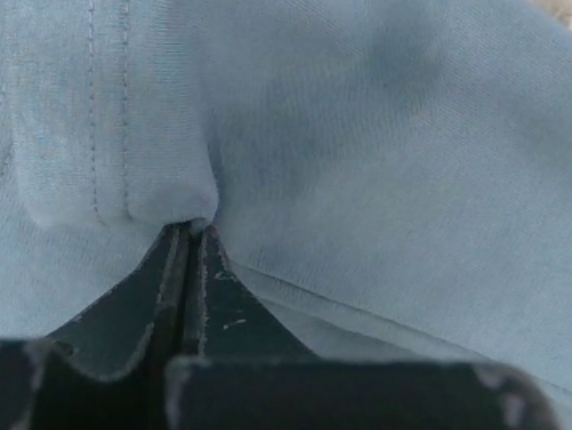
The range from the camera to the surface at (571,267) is 0.18m.
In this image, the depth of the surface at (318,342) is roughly 0.18m.
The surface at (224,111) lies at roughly 0.15m from the camera.
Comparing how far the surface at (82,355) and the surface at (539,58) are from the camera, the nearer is the surface at (82,355).
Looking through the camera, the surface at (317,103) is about 0.16m away.
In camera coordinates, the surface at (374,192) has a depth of 0.16m.
